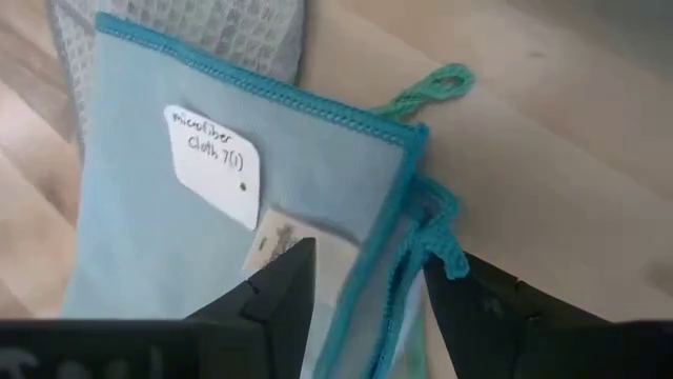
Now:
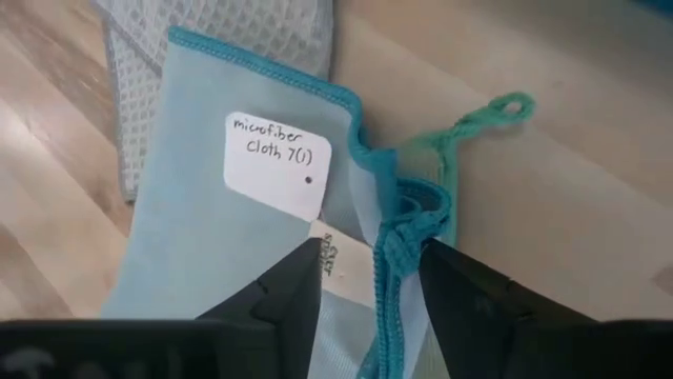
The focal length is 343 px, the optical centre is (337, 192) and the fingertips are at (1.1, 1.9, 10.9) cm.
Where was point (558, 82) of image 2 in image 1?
[537, 54]
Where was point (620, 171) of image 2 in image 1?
[608, 153]
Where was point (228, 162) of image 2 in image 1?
[175, 156]
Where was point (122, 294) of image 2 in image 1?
[81, 297]
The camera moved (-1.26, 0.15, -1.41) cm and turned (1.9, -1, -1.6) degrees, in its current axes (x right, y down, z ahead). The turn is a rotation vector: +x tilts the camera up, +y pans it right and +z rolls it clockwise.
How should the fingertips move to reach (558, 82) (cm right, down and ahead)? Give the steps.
Same point in image 1: (537, 54)
Lens distortion: small, but the point shifts too little to triangulate reliably
Depth by eye ~ 11.3 cm
Right of the camera = (x - centre x) * depth / focal length = (558 - 337) * 11.3 / 343 = 7.3 cm
Down from the camera = (y - centre y) * depth / focal length = (82 - 192) * 11.3 / 343 = -3.6 cm
From the fingertips = (right, down, depth) - fingertips = (7.3, -3.6, 11.3) - (1.1, 1.9, 10.9) = (6.2, -5.5, 0.4) cm
Between the fingers? no
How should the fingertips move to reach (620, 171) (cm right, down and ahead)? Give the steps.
Same point in image 1: (608, 153)
Lens distortion: small
Corrected for the turn = (608, 153) rotated by (-1.9, 1, 1.6) degrees = (618, 172)
Shift in x = 618 - 620 = -2 px, too small to triangulate
Depth by eye ~ 10.8 cm
Right of the camera ~ 9.1 cm
Down from the camera ~ -0.7 cm
From the fingertips = (right, down, depth) - fingertips = (9.1, -0.7, 10.8) - (1.1, 1.9, 10.9) = (8.0, -2.6, -0.1) cm
Between the fingers? no
